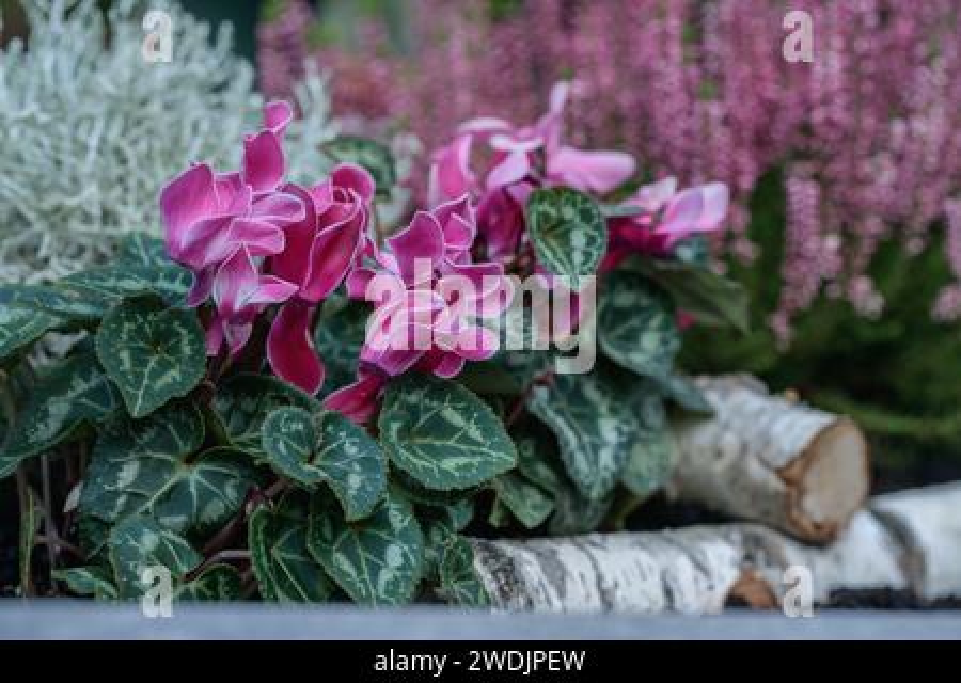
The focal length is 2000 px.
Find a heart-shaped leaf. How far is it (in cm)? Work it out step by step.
Position in the image: (165, 474)
Edges: (90, 466), (253, 483)
Apparent size = √((253 - 90)² + (483 - 466)²) = 164 px
True size ≈ 6.3 cm
Depth = focal length × true size / apparent size = 2000 × 6.3 / 164 = 76.8 cm
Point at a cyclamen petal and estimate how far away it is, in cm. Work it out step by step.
Position in the image: (334, 257)
Edges: (308, 299), (359, 205)
Apparent size = √((359 - 308)² + (299 - 205)²) = 107 px
True size ≈ 4.1 cm
Depth = focal length × true size / apparent size = 2000 × 4.1 / 107 = 76.6 cm
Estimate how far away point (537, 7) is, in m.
1.15
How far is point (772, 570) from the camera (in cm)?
94.0
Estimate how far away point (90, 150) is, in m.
1.00
